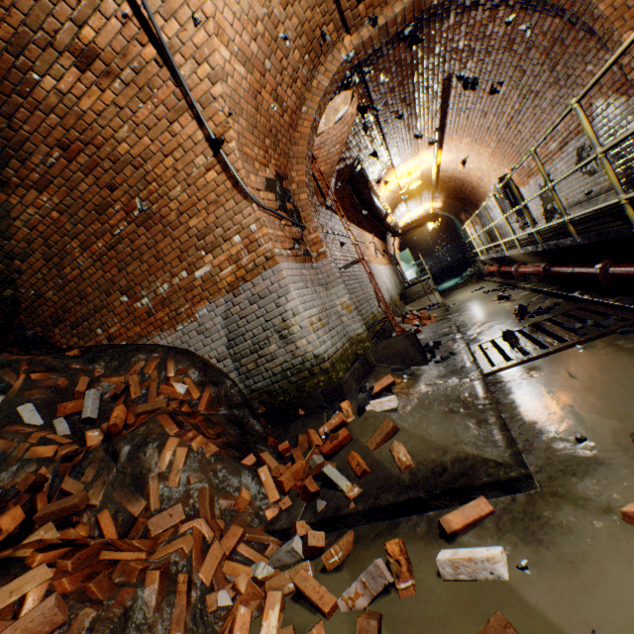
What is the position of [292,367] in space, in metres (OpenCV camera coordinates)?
(-0.30, 0.62, 3.94)

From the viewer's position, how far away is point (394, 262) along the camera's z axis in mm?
16688

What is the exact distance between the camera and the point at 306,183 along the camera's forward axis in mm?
4910

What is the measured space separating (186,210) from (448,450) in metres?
3.79

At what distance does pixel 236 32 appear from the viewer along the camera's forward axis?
3.12 metres

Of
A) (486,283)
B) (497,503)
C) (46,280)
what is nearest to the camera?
(497,503)

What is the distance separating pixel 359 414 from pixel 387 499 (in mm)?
1161

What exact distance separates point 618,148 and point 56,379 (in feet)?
26.9

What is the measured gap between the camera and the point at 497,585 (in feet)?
4.80

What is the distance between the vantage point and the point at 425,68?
589cm

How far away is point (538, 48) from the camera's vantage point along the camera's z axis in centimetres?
483

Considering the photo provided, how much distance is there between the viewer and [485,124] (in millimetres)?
7727

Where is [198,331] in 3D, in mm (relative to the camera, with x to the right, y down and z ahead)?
(-1608, 195, 4305)

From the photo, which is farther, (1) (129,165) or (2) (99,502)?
(1) (129,165)

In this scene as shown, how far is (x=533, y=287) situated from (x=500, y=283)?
3.23m

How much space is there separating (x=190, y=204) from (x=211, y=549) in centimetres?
350

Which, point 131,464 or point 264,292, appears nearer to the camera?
point 131,464

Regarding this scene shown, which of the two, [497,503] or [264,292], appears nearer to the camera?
[497,503]

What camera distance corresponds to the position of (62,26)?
2697mm

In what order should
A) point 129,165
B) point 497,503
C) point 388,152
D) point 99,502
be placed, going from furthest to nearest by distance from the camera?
point 388,152, point 129,165, point 99,502, point 497,503

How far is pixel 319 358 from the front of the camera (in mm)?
3801

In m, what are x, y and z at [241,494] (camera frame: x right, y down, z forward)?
(-0.64, 1.50, 2.67)

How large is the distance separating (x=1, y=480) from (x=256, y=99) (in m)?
4.55
